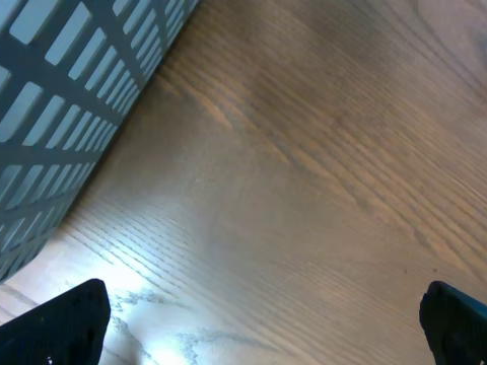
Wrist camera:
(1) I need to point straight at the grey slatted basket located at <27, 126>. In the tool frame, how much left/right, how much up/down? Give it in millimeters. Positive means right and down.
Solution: -103, -32
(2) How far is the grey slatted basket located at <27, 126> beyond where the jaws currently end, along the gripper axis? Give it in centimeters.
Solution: 6.9
